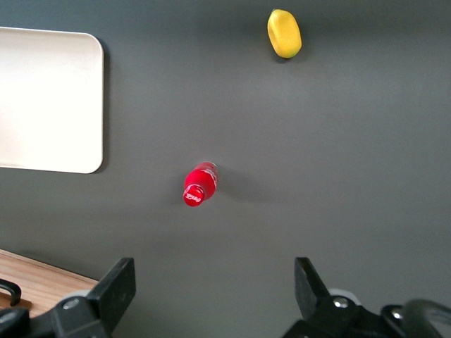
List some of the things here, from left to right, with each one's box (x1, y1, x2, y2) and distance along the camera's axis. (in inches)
1. white tray: [0, 27, 104, 173]; 20.2 in
2. wooden tray: [0, 250, 97, 318]; 19.8 in
3. red bottle: [183, 162, 218, 207]; 15.4 in
4. yellow mango: [267, 9, 302, 58]; 18.1 in

